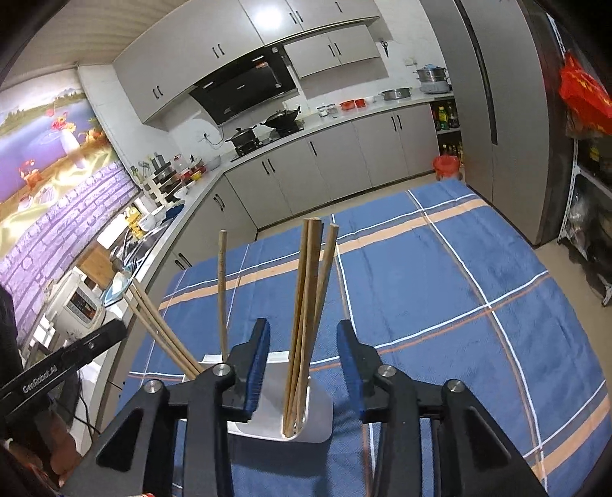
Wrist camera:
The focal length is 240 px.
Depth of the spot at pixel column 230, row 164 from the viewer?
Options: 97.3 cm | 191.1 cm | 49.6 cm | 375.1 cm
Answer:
191.1 cm
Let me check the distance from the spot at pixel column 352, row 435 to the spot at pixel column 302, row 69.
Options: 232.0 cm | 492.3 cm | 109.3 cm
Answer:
232.0 cm
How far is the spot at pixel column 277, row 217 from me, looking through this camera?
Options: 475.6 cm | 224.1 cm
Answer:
224.1 cm
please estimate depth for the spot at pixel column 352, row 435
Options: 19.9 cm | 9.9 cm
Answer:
19.9 cm
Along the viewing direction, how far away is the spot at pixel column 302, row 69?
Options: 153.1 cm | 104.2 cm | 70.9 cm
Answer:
153.1 cm
